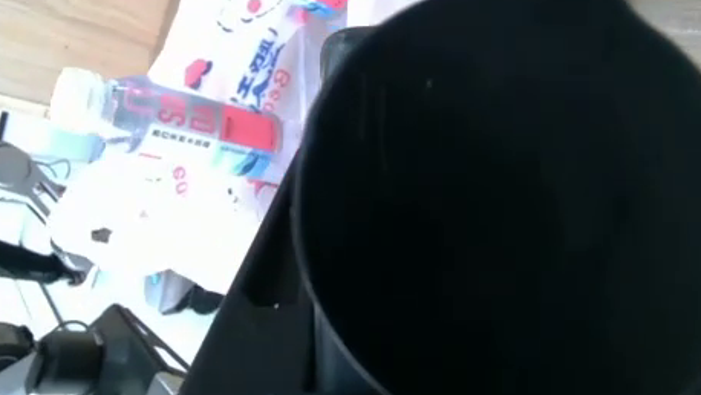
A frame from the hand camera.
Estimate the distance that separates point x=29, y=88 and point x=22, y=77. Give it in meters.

Approximately 0.016 m

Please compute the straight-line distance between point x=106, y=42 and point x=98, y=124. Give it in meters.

Approximately 0.443 m

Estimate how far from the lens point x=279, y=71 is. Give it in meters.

Approximately 0.473 m

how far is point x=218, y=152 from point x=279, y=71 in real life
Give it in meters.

Approximately 0.137 m

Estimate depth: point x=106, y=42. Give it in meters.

Approximately 0.700 m

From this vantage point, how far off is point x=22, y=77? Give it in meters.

Approximately 0.657 m

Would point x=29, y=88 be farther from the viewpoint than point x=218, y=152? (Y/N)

Y

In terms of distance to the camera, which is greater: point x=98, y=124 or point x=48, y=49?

Point x=48, y=49

